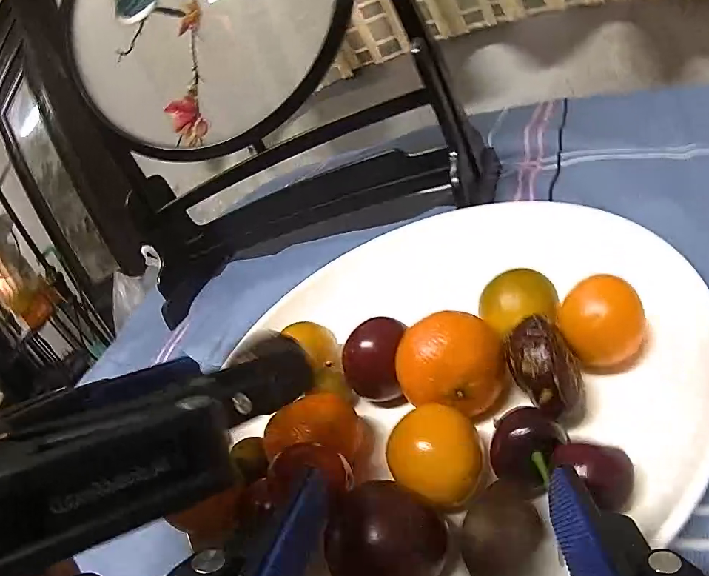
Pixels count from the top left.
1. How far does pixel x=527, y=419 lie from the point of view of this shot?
13.6 centimeters
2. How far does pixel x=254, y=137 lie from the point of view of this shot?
38.7 centimeters
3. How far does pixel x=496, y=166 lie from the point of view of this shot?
38.2 centimeters
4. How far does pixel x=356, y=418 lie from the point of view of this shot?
18.8 centimeters
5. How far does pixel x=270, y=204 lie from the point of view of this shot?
43.3 centimeters
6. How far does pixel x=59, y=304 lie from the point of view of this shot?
210.5 centimeters
